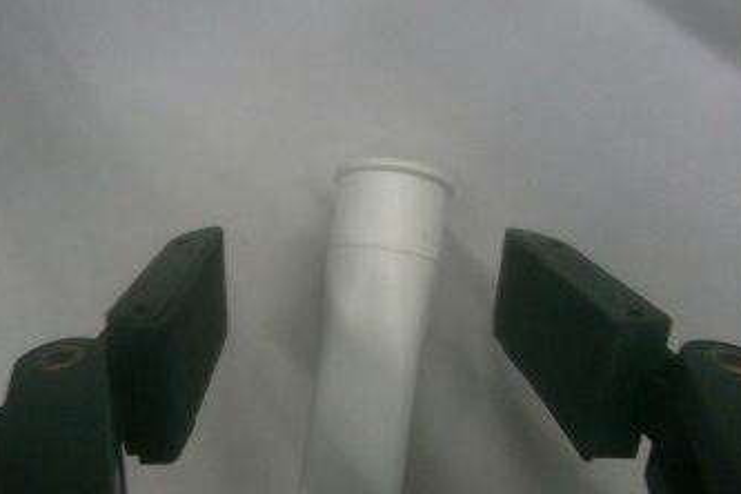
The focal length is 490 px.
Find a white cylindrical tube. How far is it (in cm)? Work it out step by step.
Pixel: (392, 190)
Edges: (326, 323), (420, 336)
Span in pixels = sqrt((420 - 326)**2 + (336 - 323)**2) = 95 px
Actual span ~ 1.9 cm
Depth = focal length * actual span / span in pixels = 490 * 1.9 / 95 = 9.8 cm
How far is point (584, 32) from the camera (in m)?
0.13
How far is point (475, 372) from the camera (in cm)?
11.1
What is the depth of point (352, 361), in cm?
9.3
